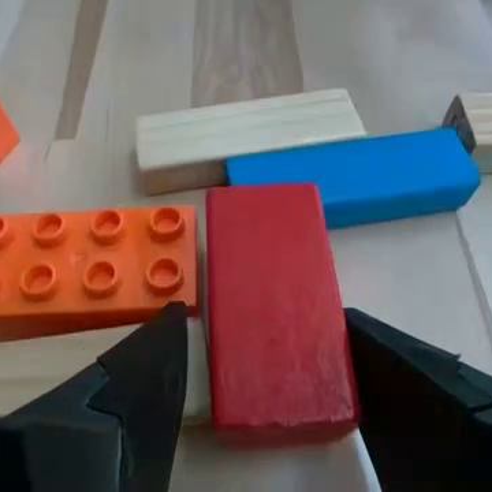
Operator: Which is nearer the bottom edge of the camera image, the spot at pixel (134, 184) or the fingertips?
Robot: the fingertips
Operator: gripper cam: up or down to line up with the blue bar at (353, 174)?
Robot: up
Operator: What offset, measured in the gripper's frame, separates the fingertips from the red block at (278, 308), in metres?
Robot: right: 0.002, then up: 0.009, then back: 0.009
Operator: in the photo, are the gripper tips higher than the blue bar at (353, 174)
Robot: no
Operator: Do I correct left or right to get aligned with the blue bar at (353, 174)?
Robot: right
